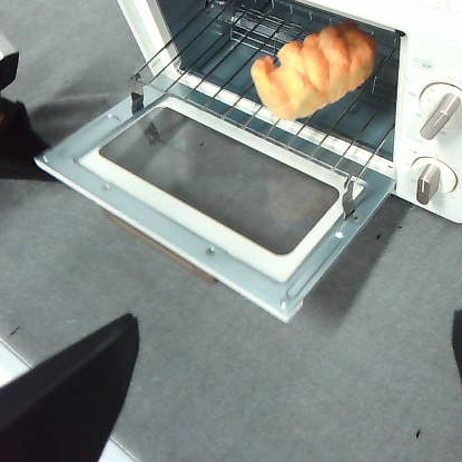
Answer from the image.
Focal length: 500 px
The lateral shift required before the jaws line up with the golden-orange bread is 2 cm to the right.
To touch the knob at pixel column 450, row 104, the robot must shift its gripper 10 cm to the right, 2 cm up and 21 cm forward.
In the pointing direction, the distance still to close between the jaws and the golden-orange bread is 28 cm.
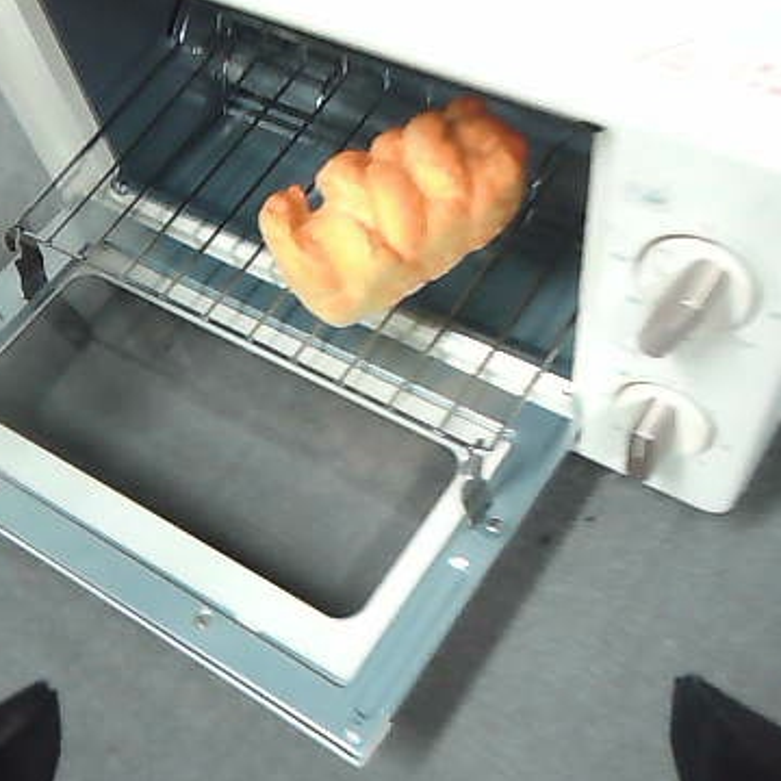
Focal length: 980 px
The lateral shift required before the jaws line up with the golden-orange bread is 2 cm to the right.
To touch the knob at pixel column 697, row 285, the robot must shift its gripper 9 cm to the right, 2 cm up and 17 cm forward.
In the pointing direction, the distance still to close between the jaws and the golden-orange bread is 27 cm.
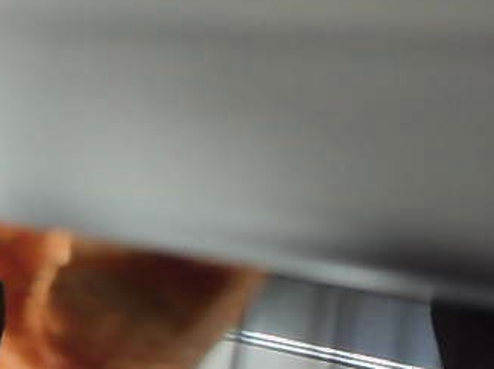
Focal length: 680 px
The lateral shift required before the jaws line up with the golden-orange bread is 2 cm to the left.
